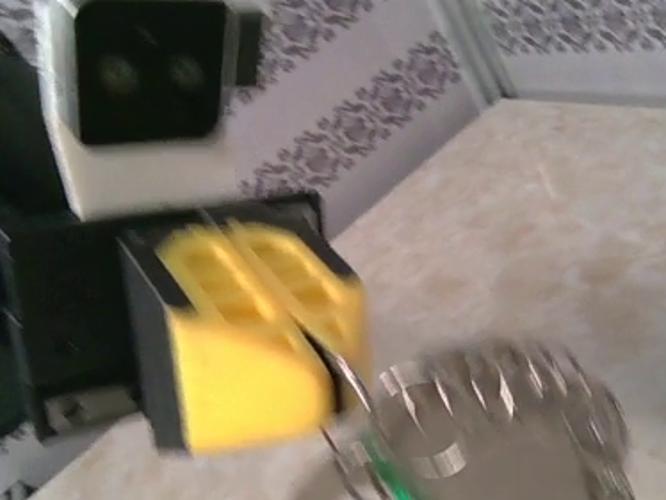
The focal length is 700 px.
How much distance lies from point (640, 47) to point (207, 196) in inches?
23.68

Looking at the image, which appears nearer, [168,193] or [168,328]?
[168,328]

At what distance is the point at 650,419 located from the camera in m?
0.39

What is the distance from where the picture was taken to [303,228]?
0.658 ft

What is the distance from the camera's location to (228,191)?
22.2cm

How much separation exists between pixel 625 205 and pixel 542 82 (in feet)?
1.04

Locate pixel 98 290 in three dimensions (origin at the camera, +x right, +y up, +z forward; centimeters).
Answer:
(-6.4, -1.2, 19.7)

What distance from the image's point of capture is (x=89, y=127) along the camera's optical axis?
0.629 ft

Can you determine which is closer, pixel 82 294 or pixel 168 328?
pixel 168 328

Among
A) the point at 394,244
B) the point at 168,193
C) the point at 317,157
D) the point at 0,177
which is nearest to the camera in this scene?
the point at 168,193

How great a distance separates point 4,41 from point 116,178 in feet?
0.30

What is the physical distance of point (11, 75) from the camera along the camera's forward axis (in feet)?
0.82

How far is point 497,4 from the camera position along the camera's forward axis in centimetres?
82.2

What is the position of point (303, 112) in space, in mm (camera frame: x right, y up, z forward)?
(-32, 154, 821)

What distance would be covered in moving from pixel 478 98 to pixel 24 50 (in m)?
0.52

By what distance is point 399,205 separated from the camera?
78.8cm

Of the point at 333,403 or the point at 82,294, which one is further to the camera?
the point at 82,294

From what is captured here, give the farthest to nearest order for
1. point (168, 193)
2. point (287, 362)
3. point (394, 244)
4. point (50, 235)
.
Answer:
point (394, 244) → point (168, 193) → point (50, 235) → point (287, 362)

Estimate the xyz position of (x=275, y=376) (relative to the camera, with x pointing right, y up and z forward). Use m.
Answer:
(-0.012, -0.027, 0.150)

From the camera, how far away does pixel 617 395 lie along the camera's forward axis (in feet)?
1.37

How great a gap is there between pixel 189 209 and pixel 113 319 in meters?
0.04

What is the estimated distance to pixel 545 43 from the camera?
2.598ft

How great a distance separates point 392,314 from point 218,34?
45.3cm
